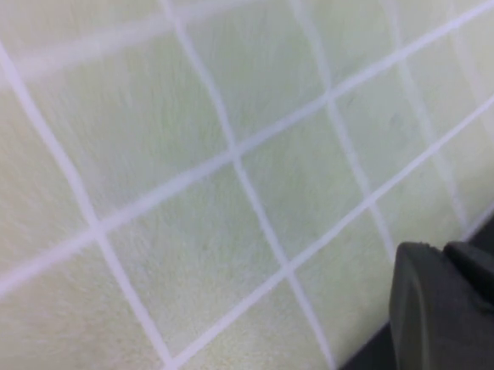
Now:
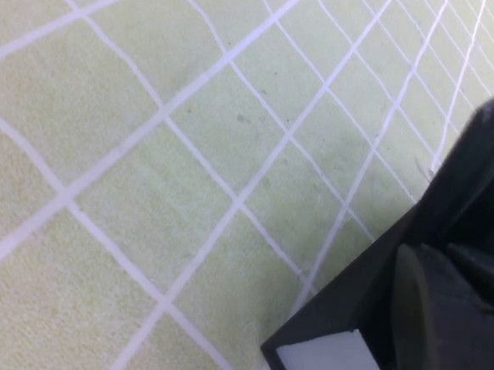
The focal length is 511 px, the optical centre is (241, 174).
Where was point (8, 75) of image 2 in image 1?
[215, 29]
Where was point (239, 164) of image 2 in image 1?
[381, 164]
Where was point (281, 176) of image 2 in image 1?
[415, 187]
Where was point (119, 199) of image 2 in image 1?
[273, 166]
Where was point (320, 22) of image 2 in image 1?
out of view
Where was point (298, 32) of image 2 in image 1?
[472, 46]
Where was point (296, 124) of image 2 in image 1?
[444, 139]
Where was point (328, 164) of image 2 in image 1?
[463, 187]
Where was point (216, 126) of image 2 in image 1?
[370, 121]
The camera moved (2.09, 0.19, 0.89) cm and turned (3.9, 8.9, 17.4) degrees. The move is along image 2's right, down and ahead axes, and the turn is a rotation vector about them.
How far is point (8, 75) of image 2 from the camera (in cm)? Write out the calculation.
In image 1: (215, 29)
Lens distortion: small
Corrected for the turn = (215, 29) rotated by (-3.9, -8.9, -17.4) degrees = (99, 89)
Disparity in x = 99 − 8 = 91 px
Pixels from centre = 99 − 241 = -142 px
Depth = (focal length × move right − pixels from centre × move ahead) ÷ disparity = (511 × 2.09 − (-142) × 0.89) ÷ 91 = (1067.99 − (-126.38)) ÷ 91 = 1194.37 ÷ 91 = 13.1 cm
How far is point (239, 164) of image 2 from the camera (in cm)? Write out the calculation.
In image 1: (381, 164)
Lens distortion: small
Corrected for the turn = (381, 164) rotated by (-3.9, -8.9, -17.4) degrees = (296, 170)
Disparity in x = 296 − 239 = 57 px
Pixels from centre = 296 − 241 = 55 px
Depth = (focal length × move right − pixels from centre × move ahead) ÷ disparity = (511 × 2.09 − 55 × 0.89) ÷ 57 = (1067.99 − 48.95) ÷ 57 = 1019.04 ÷ 57 = 17.9 cm
